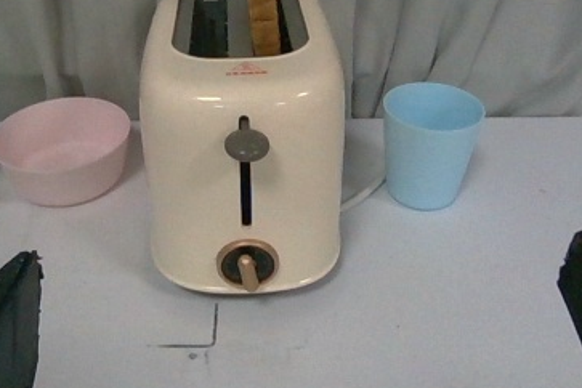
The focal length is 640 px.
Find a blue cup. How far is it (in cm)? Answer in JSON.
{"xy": [427, 140], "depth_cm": 46.5}
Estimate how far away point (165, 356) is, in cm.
38.9
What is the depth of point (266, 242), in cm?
39.3
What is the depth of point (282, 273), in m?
0.405
